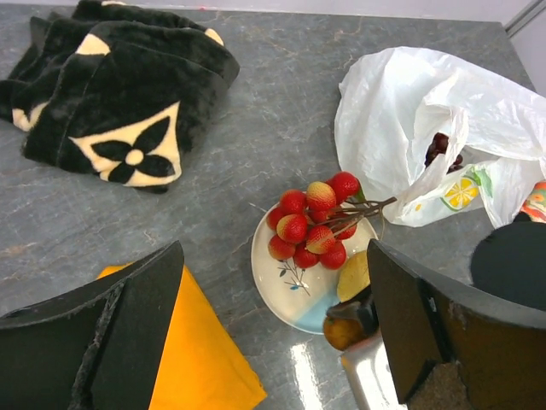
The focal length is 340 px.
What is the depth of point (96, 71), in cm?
42.3
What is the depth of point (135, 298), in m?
0.100
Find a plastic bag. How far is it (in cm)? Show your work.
Location: (404, 94)
Opposite edges: (439, 219), (441, 52)
Size in the image = √((441 − 439)² + (219 − 52)²) = 167 px
Physical size ≈ 25.9 cm
Depth = focal length × physical size ÷ size in the image = 340 × 25.9 ÷ 167 = 52.7 cm
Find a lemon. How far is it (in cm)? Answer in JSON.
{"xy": [355, 275], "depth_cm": 44.5}
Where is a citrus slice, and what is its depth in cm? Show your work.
Location: (465, 190)
Opposite edges: (448, 207), (475, 180)
Size in the image = √((475 − 448)² + (207 − 180)²) = 38 px
Physical size ≈ 5.9 cm
Depth = focal length × physical size ÷ size in the image = 340 × 5.9 ÷ 38 = 52.8 cm
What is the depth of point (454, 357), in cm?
7.7
